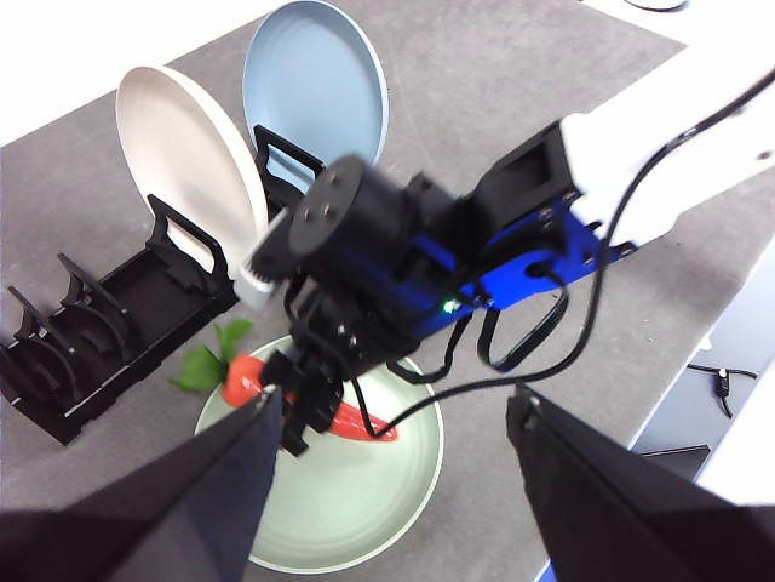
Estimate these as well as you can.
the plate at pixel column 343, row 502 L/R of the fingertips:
left
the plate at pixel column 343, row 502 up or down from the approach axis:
down
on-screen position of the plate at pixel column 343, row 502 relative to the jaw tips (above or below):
below
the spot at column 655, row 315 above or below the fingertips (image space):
above
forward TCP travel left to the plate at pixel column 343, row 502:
23.1 cm
